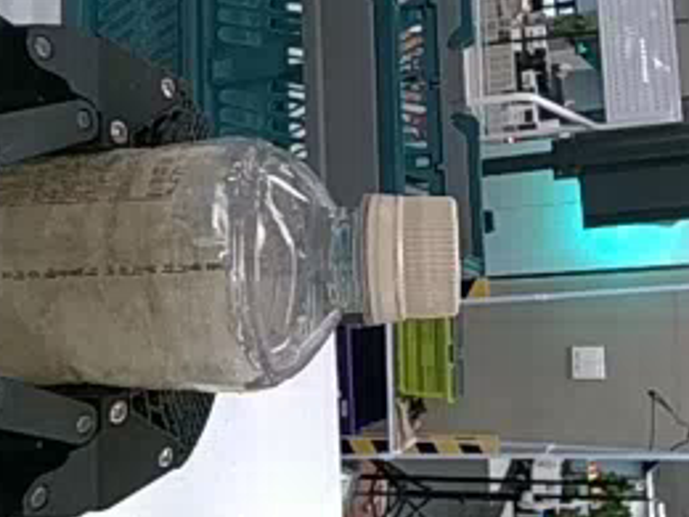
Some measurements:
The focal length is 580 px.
[request] Tell me the distance from the viewpoint to the spot at column 549, row 86. No need to be exact.
[reply] 9.4 m
[request] Say whether the spot at column 526, row 189 is located less than 3 m from the camera that shot this.
[reply] yep
[request] What is the depth value of the spot at column 218, row 104? No need to be exact.
[reply] 0.4 m
[request] Find the distance between the spot at column 499, row 237 and the camera. No need to be exact.
[reply] 2.3 m
[request] Measured from the camera, is the spot at column 653, row 194 farther than the spot at column 324, row 457?
[reply] yep
[request] What is the depth value of the spot at column 369, row 49? No need to be exact.
[reply] 0.3 m
